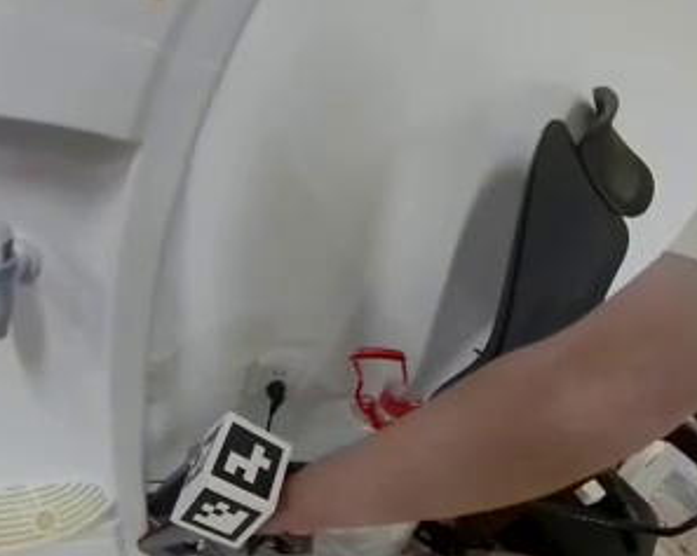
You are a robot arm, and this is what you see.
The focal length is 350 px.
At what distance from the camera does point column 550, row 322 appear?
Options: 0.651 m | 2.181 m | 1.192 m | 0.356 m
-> 0.651 m
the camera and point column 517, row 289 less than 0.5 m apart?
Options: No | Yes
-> No
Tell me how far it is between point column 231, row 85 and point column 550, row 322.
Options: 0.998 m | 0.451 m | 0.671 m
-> 0.671 m
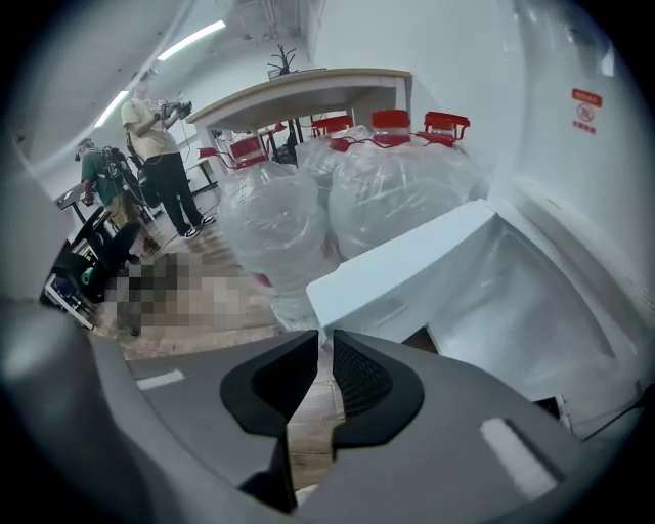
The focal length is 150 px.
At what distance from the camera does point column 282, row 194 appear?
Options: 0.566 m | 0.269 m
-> 0.269 m
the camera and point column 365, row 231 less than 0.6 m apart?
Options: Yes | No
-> Yes
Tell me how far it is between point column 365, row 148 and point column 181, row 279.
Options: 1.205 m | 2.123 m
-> 1.205 m
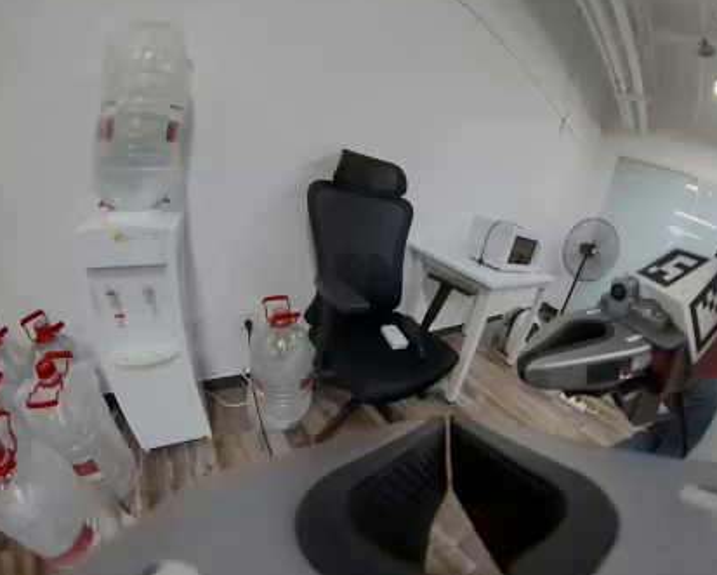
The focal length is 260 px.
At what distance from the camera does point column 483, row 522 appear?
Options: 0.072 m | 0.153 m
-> 0.072 m
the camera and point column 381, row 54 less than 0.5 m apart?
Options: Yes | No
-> No
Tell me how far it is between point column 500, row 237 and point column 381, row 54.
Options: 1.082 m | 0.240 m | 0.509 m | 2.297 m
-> 1.082 m
